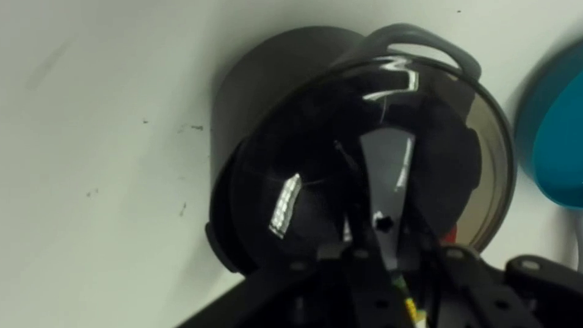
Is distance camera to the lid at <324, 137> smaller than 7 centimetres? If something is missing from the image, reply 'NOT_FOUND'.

no

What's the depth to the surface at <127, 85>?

That's 23.6 centimetres.

